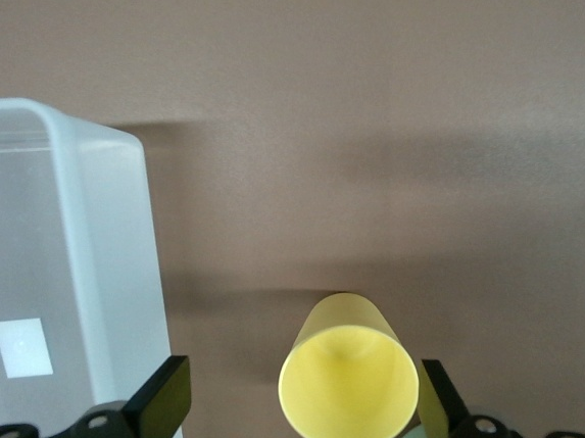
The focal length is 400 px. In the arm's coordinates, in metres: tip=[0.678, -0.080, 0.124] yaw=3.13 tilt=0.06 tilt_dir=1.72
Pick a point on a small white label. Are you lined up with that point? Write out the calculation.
Small white label: at (23, 349)
Spot straight below the gripper: (310, 330)
Error right in the image ≈ -0.221 m
Error up in the image ≈ -0.042 m
Image right, in the arm's axes = (cos(yaw), sin(yaw)) = (cos(3.13), sin(3.13)) = (-1.000, 0.012)
Image up, in the arm's axes = (-sin(yaw), cos(yaw)) = (-0.012, -1.000)
Move = error right * image right + error up * image up = -0.221 * (-1.000, 0.012) + (-0.042) * (-0.012, -1.000) = (0.222, 0.039) m
Target = tip + move = (0.678, -0.080) + (0.222, 0.039) = (0.900, -0.041) m
Distance to move = sqrt(0.222^2 + 0.039^2) = 0.225 m
Lined up (within 0.02 m)? 0.225 >= 0.02, so no
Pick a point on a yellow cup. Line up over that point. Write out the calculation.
Yellow cup: at (348, 378)
Spot straight below the gripper: (310, 330)
Error right in the image ≈ 0.024 m
Error up in the image ≈ -0.060 m
Image right, in the arm's axes = (cos(yaw), sin(yaw)) = (cos(3.13), sin(3.13)) = (-1.000, 0.012)
Image up, in the arm's axes = (-sin(yaw), cos(yaw)) = (-0.012, -1.000)
Move = error right * image right + error up * image up = 0.024 * (-1.000, 0.012) + (-0.060) * (-0.012, -1.000) = (-0.023, 0.060) m
Target = tip + move = (0.678, -0.080) + (-0.023, 0.060) = (0.655, -0.020) m
Distance to move = sqrt((-0.023)^2 + 0.060^2) = 0.064 m
Lined up to begin with (within 0.02 m)? 0.064 >= 0.02, so no
